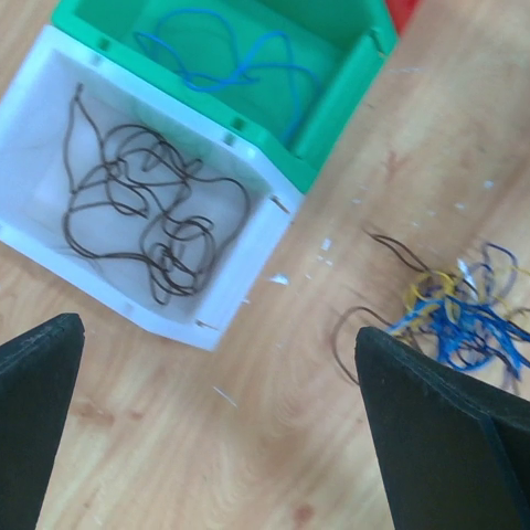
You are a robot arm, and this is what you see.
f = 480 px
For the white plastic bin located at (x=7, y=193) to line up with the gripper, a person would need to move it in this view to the right.
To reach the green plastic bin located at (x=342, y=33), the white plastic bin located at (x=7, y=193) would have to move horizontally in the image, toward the right.
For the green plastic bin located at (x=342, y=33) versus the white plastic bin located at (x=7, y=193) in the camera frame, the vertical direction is up.
